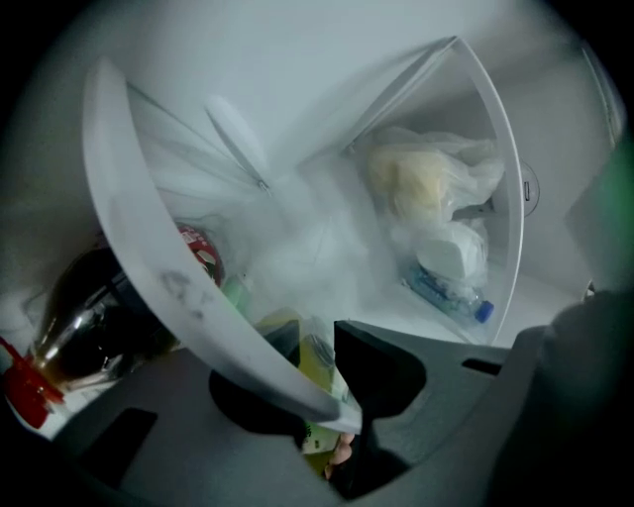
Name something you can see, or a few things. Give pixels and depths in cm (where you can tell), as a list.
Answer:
- cola bottle (90,328)
- plastic bag (426,189): 17.6 cm

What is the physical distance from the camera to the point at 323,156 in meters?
0.29

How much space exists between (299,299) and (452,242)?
326mm

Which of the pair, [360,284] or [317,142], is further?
[360,284]

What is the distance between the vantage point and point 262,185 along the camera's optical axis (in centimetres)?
25.7

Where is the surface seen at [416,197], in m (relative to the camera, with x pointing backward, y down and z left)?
(-0.198, -0.081, -0.152)

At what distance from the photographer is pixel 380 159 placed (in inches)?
8.85

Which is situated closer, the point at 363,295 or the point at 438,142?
the point at 438,142

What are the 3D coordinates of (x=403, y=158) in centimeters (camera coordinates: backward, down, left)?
(-18.2, -13.5, -12.7)

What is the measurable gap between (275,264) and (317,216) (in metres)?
0.14

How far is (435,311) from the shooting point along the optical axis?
277mm

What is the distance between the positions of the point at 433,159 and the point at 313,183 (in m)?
0.22

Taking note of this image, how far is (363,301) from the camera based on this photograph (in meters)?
0.39

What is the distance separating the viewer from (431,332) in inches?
9.76

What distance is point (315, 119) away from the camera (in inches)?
5.33

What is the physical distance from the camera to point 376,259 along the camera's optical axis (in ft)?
1.21

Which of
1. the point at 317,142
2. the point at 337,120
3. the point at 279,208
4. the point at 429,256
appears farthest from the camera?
the point at 279,208

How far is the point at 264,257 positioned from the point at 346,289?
0.22m
